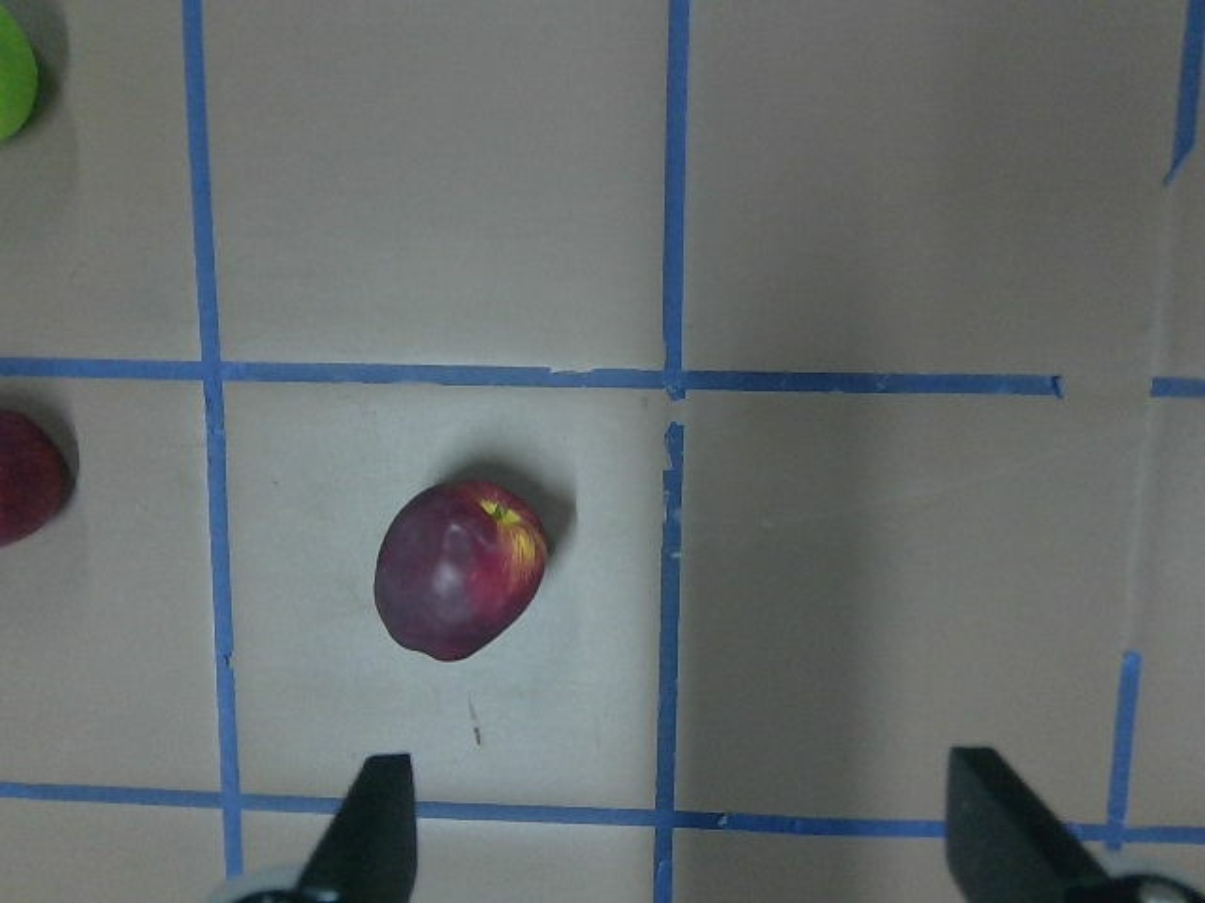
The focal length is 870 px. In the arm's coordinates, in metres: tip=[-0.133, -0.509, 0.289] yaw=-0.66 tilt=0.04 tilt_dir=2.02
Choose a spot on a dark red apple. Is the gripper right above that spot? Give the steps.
Dark red apple: pixel (34, 484)
Going straight down, the gripper lands at: (655, 509)
Offset right in the picture ≈ -0.311 m
Offset up in the picture ≈ 0.023 m
Picture right, in the arm's axes = (cos(yaw), sin(yaw)) = (cos(-0.66), sin(-0.66)) = (0.790, -0.613)
Picture up, in the arm's axes = (-sin(yaw), cos(yaw)) = (0.613, 0.790)
Move = offset right · picture right + offset up · picture up = -0.311 · (0.790, -0.613) + 0.023 · (0.613, 0.790) = (-0.232, 0.209) m
Target = tip + move = (-0.133, -0.509) + (-0.232, 0.209) = (-0.365, -0.300) m
Length of the move = √((-0.232)² + 0.209²) = 0.312 m
Lined up (within 0.02 m)? 0.312 ≥ 0.02, so no
